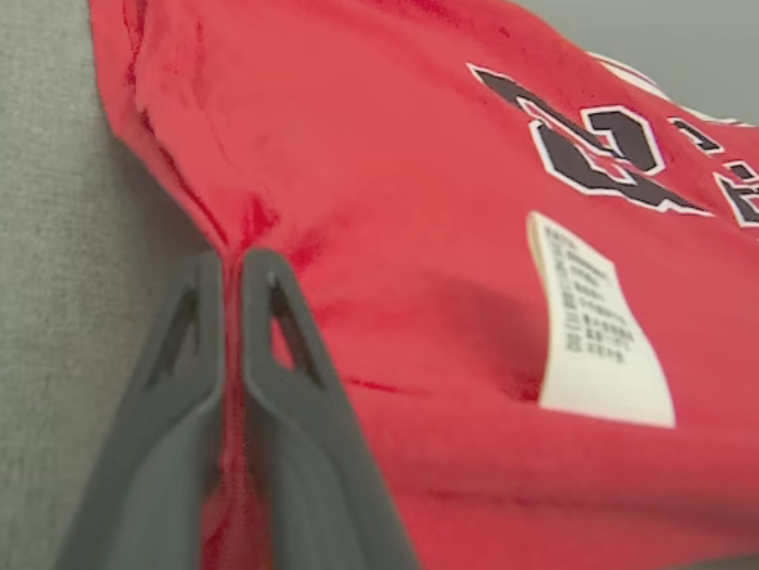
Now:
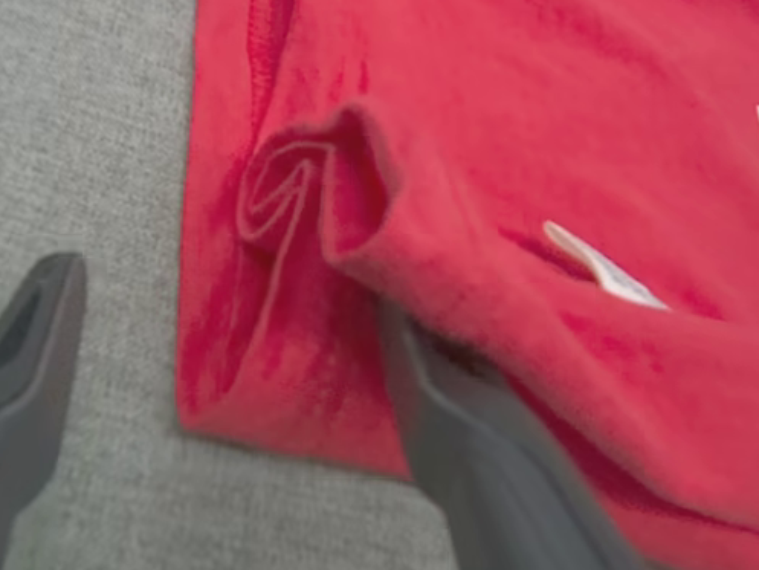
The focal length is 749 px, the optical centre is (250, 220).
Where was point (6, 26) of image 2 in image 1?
out of view
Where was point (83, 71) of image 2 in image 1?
out of view
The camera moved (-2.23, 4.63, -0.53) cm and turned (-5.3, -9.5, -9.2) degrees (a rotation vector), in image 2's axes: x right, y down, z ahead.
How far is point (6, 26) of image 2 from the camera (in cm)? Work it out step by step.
Match in image 1: out of view, so can't triangulate
Estimated depth ≈ 14.2 cm
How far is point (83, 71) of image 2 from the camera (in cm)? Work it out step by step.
Match in image 1: out of view, so can't triangulate
Estimated depth ≈ 14.2 cm
